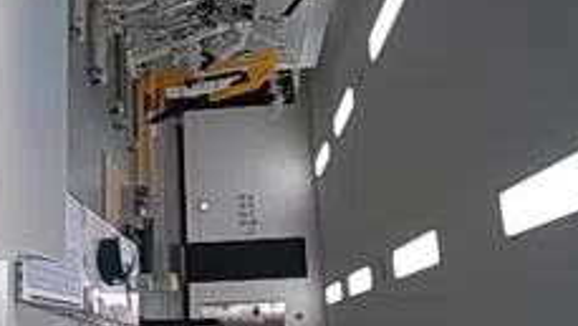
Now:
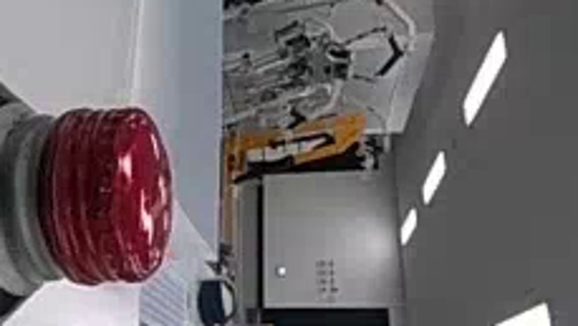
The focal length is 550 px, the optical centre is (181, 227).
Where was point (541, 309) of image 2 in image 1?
[430, 236]
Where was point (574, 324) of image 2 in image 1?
[455, 249]
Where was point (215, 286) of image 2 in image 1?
[114, 244]
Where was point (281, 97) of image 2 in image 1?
[192, 36]
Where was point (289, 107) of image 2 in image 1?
[199, 48]
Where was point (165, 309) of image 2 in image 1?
[58, 275]
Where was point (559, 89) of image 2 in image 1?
[449, 29]
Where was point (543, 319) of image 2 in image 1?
[432, 245]
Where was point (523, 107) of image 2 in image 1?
[420, 45]
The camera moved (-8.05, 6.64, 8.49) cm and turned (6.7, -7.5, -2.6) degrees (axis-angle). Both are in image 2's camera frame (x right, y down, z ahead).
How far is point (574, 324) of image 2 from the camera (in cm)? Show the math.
Same point in image 1: (455, 249)
Lens distortion: small
Corrected for the turn = (455, 249) rotated by (-6.7, 7.5, 2.6) degrees = (553, 334)
Shift in x = 553 - 574 = -21 px
Pixels from centre = 553 - 181 = 372 px
Depth = (focal length * move right - pixels from centre * move ahead) / shift = (550 * (-8.05) - 372 * 8.49) / (-21) = (-4427.5 - 3158.28) / (-21) = -7585.78 / (-21) = 361.2 cm
